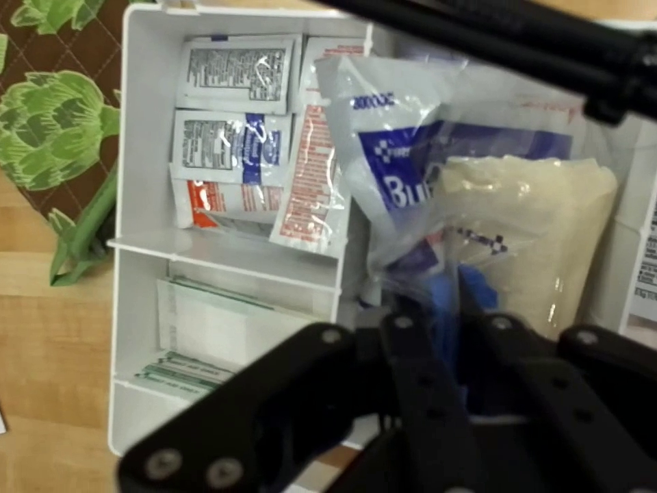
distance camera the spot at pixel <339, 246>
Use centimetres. About 20.7 cm from the camera.
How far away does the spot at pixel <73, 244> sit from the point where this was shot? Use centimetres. Estimated at 28.1 cm.
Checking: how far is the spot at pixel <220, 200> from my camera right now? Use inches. It's about 9.8 in away.
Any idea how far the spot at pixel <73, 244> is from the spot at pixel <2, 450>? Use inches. About 6.3 in, straight-line.
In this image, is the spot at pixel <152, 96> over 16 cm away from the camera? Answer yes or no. yes
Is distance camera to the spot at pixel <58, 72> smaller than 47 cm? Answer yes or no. yes
